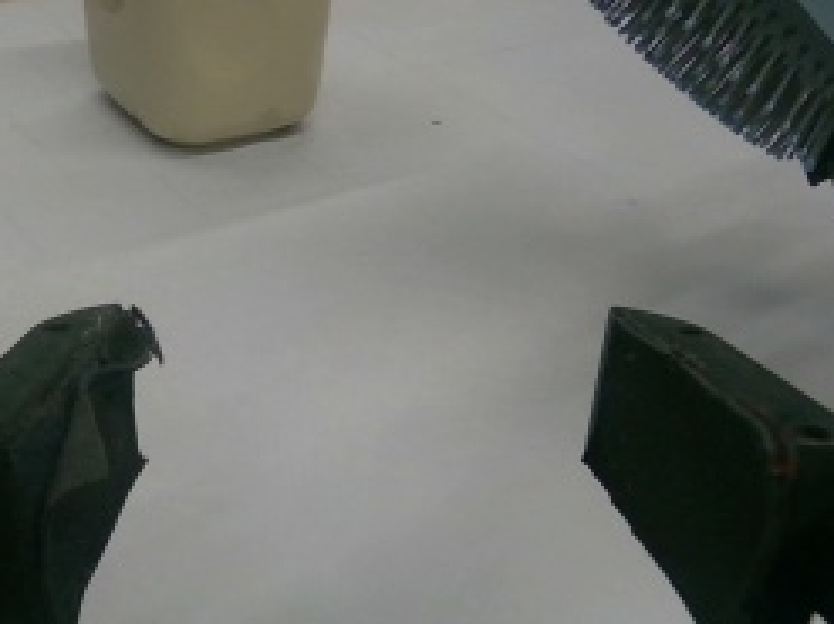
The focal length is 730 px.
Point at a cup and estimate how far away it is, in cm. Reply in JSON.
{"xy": [204, 62], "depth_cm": 26.9}
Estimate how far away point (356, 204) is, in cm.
28.7
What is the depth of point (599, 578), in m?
0.18
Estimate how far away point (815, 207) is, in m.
0.34
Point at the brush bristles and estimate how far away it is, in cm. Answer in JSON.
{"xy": [741, 69], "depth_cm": 18.2}
